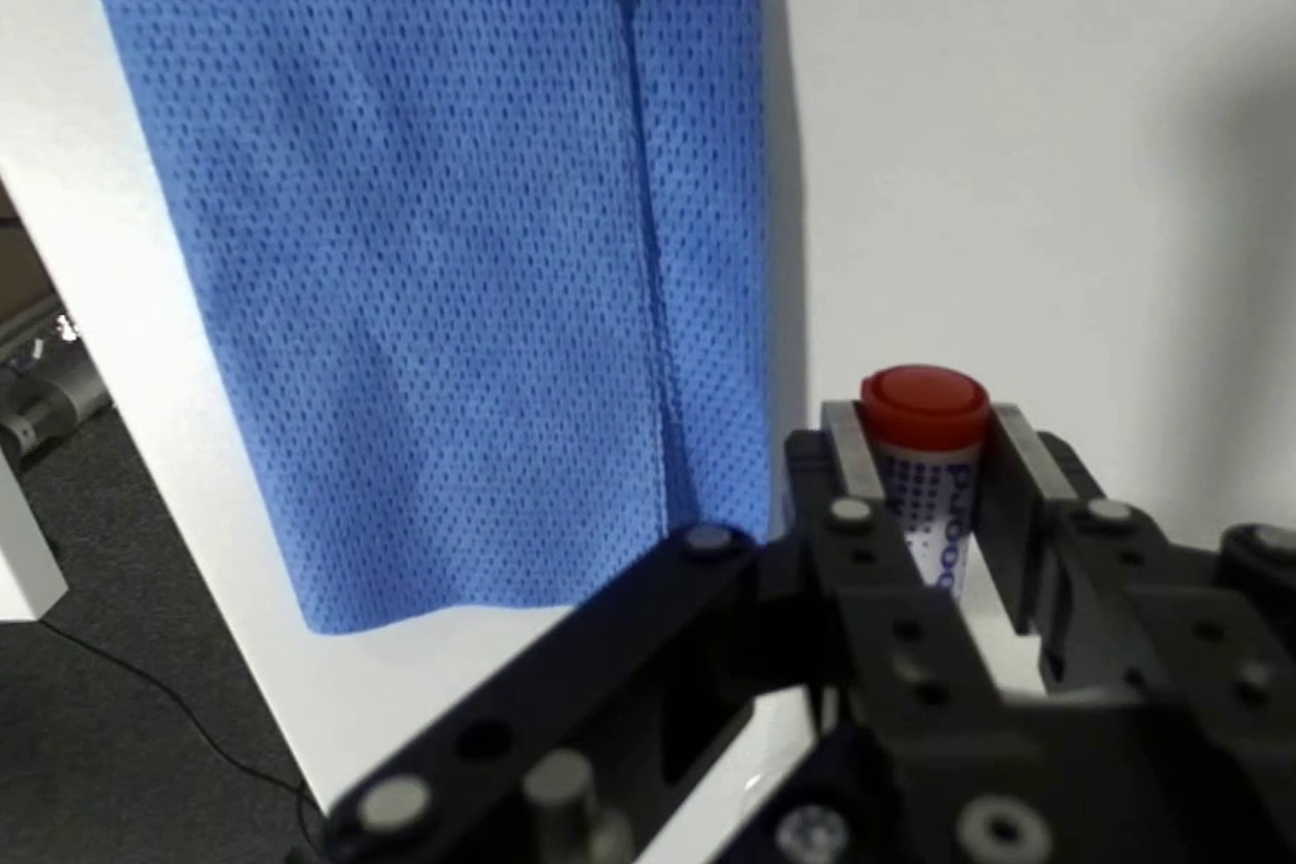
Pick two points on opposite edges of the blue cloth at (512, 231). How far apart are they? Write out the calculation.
Real size ≈ 13.1 cm
Opposite edges: (182, 246), (763, 221)
Apparent size = √((763 - 182)² + (246 - 221)²) = 582 px
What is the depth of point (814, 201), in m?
0.234
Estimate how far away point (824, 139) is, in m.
0.227
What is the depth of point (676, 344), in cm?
24.8
